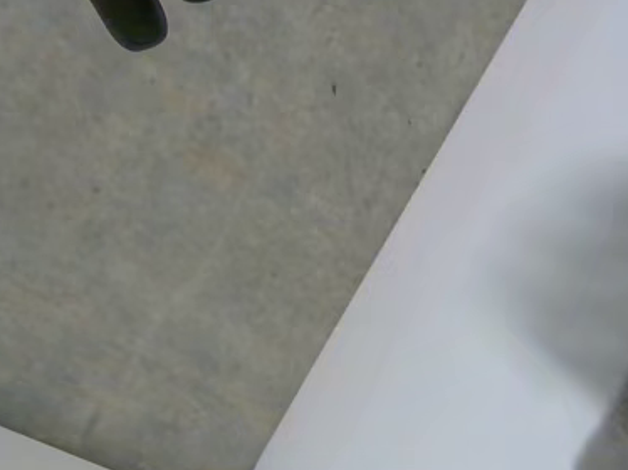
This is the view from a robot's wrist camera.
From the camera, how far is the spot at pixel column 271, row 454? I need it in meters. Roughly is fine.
0.56 m
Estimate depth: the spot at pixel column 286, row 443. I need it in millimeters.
536 mm
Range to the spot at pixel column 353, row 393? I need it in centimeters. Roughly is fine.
45 cm
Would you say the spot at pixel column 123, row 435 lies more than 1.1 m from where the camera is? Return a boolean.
false
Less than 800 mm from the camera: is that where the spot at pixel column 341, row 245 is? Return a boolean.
true
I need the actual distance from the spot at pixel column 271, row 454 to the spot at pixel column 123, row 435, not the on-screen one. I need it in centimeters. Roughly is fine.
12 cm
